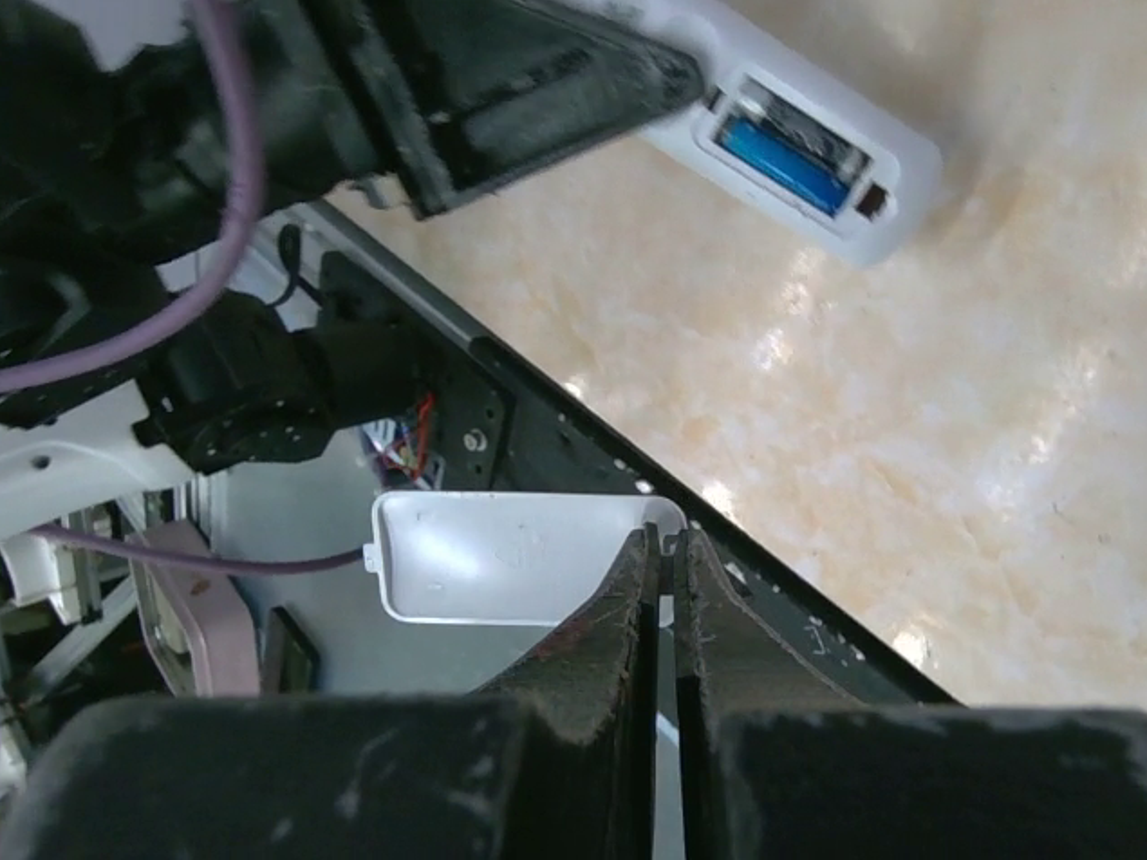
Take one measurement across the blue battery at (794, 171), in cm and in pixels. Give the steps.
True size ≈ 4.3 cm
Endpoints: (724, 126), (844, 203)
Size in the image = √((844 − 724)² + (203 − 126)²) = 143 px
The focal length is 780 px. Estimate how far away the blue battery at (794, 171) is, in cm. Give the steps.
Distance from the camera = focal length × true size ÷ size in the image = 780 × 4.3 ÷ 143 = 23.5 cm
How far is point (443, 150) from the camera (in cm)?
22.2
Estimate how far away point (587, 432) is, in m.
0.41
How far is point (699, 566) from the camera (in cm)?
11.7
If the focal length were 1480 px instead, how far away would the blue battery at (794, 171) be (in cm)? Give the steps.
Distance from the camera = focal length × true size ÷ size in the image = 1480 × 4.3 ÷ 143 = 44.5 cm
